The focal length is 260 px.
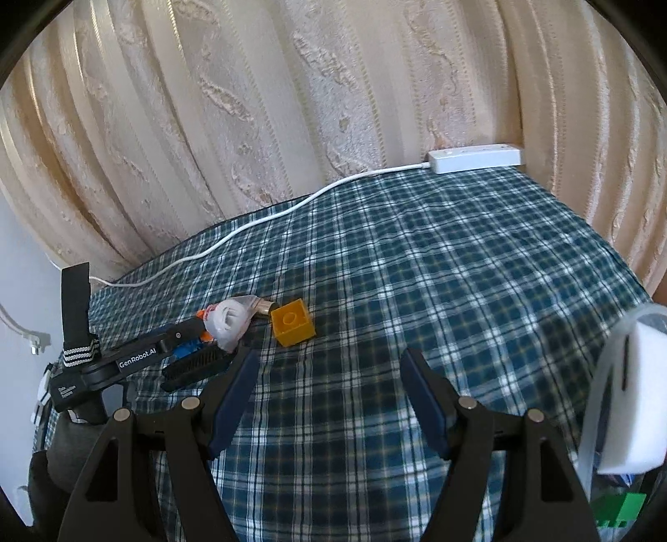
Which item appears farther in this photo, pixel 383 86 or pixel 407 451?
pixel 383 86

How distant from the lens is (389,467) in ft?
0.423

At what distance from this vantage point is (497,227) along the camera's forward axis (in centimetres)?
24.2

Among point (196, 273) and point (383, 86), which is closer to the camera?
point (383, 86)

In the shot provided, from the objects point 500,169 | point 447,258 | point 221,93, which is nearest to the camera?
point 447,258

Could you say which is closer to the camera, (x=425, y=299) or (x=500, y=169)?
(x=425, y=299)

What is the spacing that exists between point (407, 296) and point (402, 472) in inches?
5.76

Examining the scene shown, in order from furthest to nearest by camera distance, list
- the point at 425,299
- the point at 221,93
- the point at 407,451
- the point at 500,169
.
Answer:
the point at 500,169
the point at 221,93
the point at 425,299
the point at 407,451

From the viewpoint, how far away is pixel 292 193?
1.418 ft

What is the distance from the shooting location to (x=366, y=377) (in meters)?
0.180

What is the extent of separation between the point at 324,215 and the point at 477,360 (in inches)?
11.39

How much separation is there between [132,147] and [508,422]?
556mm

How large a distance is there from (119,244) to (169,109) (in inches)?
14.08

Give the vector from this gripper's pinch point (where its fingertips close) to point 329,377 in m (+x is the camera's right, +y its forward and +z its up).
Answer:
(0.000, 0.061, -0.036)

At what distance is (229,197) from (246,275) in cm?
19.5

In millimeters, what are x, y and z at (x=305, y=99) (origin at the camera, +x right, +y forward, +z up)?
(-33, 300, 268)

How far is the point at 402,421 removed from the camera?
149 millimetres

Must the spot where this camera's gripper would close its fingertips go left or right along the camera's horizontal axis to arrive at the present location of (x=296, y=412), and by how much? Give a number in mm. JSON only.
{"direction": "left", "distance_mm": 25}

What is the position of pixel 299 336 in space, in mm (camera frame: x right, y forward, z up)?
(-25, 216, -45)

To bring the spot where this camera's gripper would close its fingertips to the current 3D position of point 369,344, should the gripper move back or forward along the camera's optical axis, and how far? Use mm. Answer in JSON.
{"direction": "forward", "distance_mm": 71}

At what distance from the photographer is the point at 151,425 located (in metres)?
0.061

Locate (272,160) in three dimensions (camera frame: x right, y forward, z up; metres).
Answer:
(-0.091, 0.381, 0.203)

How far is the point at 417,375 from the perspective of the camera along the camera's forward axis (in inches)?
3.52

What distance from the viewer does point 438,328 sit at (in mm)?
187

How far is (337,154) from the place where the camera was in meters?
0.375

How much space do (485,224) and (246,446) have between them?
0.329 metres

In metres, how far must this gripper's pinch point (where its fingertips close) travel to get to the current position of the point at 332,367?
0.073
